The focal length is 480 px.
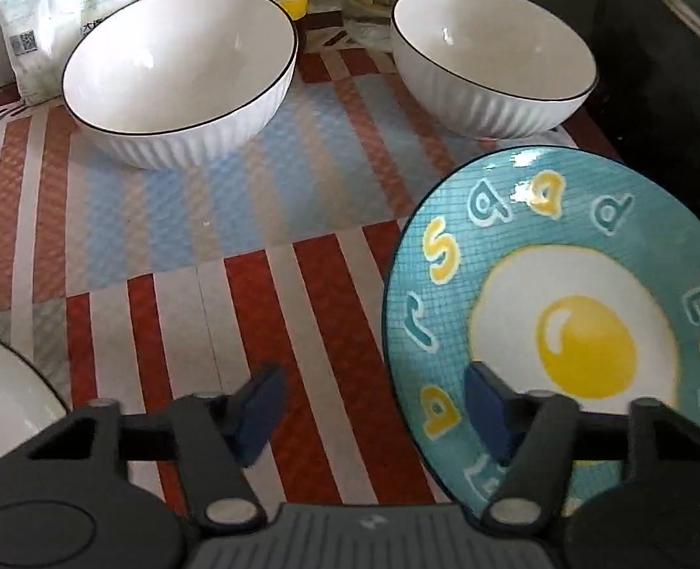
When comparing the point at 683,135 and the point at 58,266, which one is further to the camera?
the point at 683,135

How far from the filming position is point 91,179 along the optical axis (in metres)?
0.23

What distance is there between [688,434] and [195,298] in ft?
0.62

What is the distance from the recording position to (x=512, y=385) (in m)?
0.19

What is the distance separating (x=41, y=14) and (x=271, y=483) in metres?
0.28

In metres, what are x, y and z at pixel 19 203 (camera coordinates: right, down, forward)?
(-0.187, -0.043, 0.224)

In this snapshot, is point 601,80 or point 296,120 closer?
point 296,120

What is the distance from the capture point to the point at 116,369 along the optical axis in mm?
188

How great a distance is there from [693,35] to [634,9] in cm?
5.3

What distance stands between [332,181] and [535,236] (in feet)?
0.35

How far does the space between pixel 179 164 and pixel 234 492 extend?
0.565 ft

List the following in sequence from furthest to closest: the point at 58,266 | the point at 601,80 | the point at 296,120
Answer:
the point at 601,80 > the point at 296,120 > the point at 58,266

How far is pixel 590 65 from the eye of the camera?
0.23 meters

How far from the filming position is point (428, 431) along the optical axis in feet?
0.53

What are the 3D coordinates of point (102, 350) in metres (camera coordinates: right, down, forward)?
(-0.109, 0.030, 0.192)

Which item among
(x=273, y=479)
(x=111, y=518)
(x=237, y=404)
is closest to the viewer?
(x=111, y=518)

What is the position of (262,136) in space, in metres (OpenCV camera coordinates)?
(-0.049, -0.081, 0.255)

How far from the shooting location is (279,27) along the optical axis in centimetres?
21.7

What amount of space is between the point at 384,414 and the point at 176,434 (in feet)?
0.39

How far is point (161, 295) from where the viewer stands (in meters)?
0.21

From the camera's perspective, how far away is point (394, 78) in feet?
0.94

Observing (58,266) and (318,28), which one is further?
(318,28)

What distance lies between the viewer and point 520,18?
25.5cm
